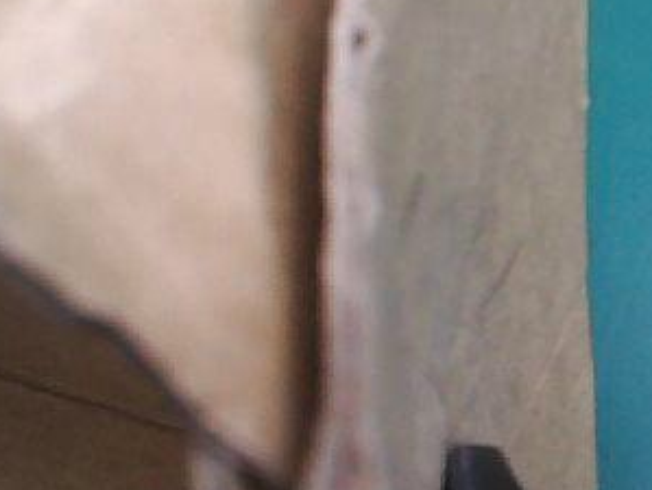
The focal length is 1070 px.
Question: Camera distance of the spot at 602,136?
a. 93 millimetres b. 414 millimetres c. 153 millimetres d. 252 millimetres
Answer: d

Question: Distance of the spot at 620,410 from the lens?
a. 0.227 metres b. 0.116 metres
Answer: a

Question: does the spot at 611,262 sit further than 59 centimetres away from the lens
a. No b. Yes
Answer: a

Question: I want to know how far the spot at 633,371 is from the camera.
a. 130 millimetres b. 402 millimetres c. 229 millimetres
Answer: c

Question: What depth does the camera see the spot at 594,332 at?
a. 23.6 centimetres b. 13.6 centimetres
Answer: a

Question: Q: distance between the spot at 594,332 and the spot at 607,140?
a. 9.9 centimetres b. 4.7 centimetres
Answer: b

